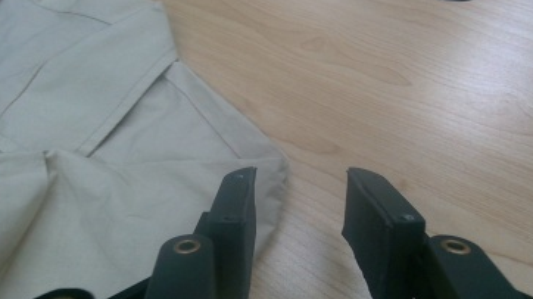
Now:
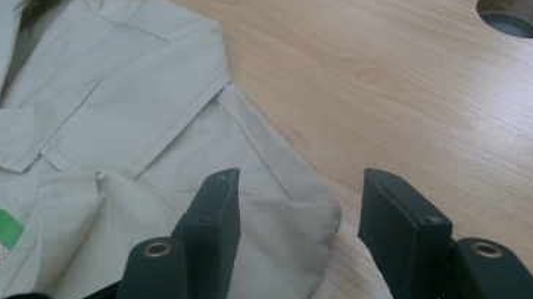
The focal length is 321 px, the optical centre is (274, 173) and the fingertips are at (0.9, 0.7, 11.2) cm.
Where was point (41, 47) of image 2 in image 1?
out of view
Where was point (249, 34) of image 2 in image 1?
[195, 14]
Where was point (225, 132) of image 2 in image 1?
[174, 106]
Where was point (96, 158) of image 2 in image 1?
[44, 139]
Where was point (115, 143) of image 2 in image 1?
[63, 124]
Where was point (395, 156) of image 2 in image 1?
[340, 115]
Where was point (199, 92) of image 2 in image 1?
[146, 69]
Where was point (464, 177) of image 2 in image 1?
[404, 127]
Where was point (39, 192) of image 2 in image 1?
out of view
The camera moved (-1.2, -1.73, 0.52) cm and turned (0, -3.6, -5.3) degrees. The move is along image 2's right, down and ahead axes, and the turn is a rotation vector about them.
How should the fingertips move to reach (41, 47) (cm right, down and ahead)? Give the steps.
Same point in image 1: out of view, so can't triangulate
Estimated depth: about 18.6 cm
Right of the camera = (x - centre x) * depth / focal length = (41 - 274) * 18.6 / 321 = -13.5 cm
Down from the camera = (y - centre y) * depth / focal length = (47 - 173) * 18.6 / 321 = -7.3 cm
Offset = (right, down, depth) - fingertips = (-13.5, -7.3, 18.6) - (0.9, 0.7, 11.2) = (-14.4, -8.0, 7.4) cm
Would closing now pinch that exact spot? no
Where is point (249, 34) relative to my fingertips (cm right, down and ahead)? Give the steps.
Same point in image 1: (195, 14)
Lens distortion: small
Without the rotation = (195, 14) rotated by (0, 3.6, 5.3) degrees = (231, 10)
Disparity in y = 10 - 34 = -24 px
Pixels from centre = 10 - 173 = -163 px
Depth = (focal length * move down - pixels from centre * move ahead) / disparity = (321 * (-1.73) - (-163) * 0.52) / (-24) = (-555.33 - (-84.76)) / (-24) = -470.57 / (-24) = 19.6 cm
Right of the camera = (x - centre x) * depth / focal length = (249 - 274) * 19.6 / 321 = -1.5 cm
Down from the camera = (y - centre y) * depth / focal length = (34 - 173) * 19.6 / 321 = -8.5 cm
Offset = (right, down, depth) - fingertips = (-1.5, -8.5, 19.6) - (0.9, 0.7, 11.2) = (-2.4, -9.2, 8.4) cm
Would closing now pinch that exact spot? no
